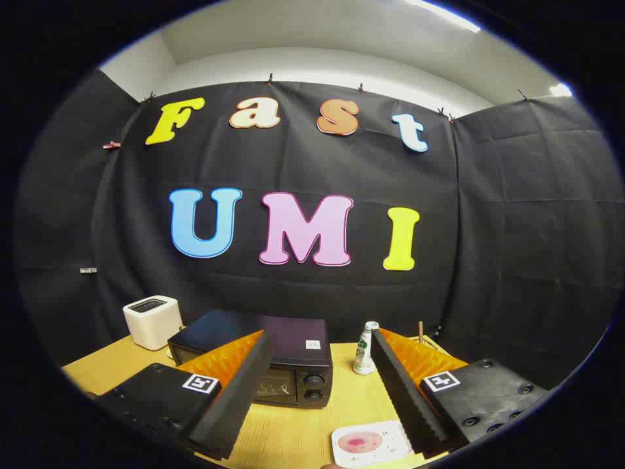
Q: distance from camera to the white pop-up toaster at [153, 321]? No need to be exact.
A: 18 in
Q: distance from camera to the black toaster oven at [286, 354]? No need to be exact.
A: 13 in
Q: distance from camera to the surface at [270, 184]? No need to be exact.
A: 33 in
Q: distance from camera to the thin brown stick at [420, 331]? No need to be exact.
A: 21 in
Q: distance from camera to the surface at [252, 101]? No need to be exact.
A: 33 in
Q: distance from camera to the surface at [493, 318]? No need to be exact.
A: 25 in
